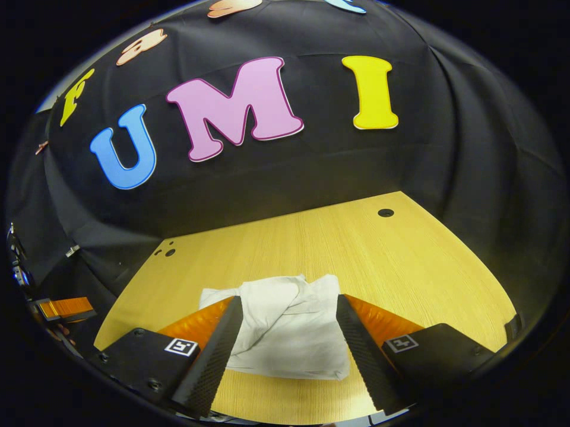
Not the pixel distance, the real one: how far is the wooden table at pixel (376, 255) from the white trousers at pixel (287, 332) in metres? 0.293 meters
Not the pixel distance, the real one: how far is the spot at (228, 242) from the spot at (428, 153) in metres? 0.867 meters
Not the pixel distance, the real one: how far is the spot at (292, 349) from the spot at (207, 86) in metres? 0.746 meters
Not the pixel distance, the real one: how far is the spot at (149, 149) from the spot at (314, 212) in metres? 0.659 meters
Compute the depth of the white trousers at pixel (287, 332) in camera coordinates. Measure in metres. 0.277 meters
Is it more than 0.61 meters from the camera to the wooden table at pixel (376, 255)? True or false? False
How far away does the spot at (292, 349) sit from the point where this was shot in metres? 0.240 meters
